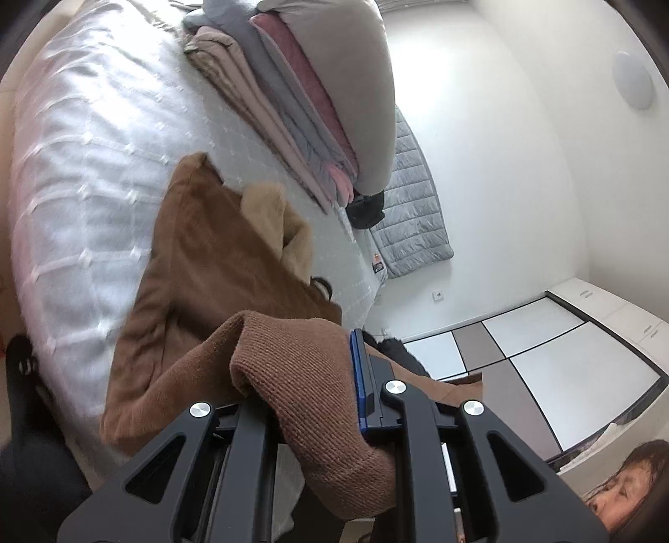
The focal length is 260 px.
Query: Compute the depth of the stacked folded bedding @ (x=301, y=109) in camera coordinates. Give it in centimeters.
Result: Estimated at 67.0cm.
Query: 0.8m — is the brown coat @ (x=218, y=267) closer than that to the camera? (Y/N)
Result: Y
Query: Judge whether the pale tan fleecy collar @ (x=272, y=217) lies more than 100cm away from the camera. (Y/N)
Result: N
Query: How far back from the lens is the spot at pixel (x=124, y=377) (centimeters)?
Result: 16.5cm from the camera.
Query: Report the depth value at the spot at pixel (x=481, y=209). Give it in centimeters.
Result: It's 201.2cm away.
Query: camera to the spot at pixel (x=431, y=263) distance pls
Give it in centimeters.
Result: Roughly 222.8cm from the viewpoint.
